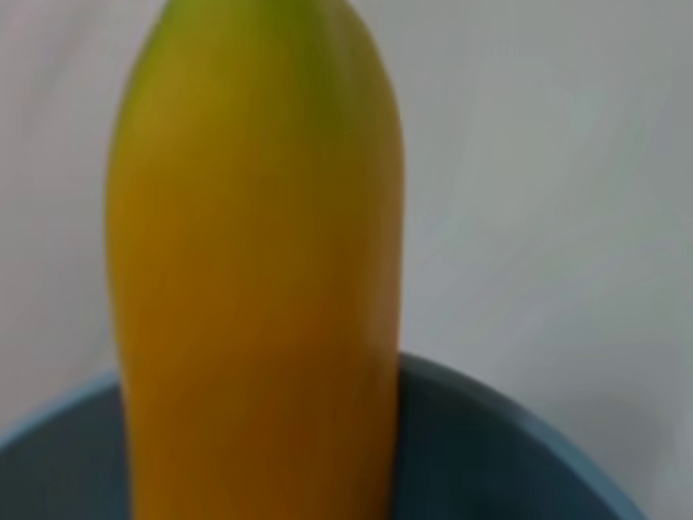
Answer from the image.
<question>The spot at x=620, y=188 — depth? Give it in centimetres. Answer in a sentence.</question>
<answer>Looking through the camera, the spot at x=620, y=188 is about 24.9 cm away.</answer>
<question>Tell me the distance from the camera to the spot at x=455, y=252. Give it in centimetres. Answer in a sentence.</question>
<answer>From the lens, the spot at x=455, y=252 is about 25.9 cm away.</answer>
<question>Is the spot at x=40, y=4 more than 70 cm from where the picture was taken?</question>
<answer>no</answer>
<question>How far into the scene is the spot at x=574, y=104, counting from the camera? Give it in centimetres. Answer in a sentence.</question>
<answer>The spot at x=574, y=104 lies at roughly 26.2 cm from the camera.</answer>
<question>How far from the camera would you say the spot at x=620, y=397 is? Give it in centimetres. Answer in a sentence.</question>
<answer>The distance from the camera to the spot at x=620, y=397 is 23.2 cm.</answer>
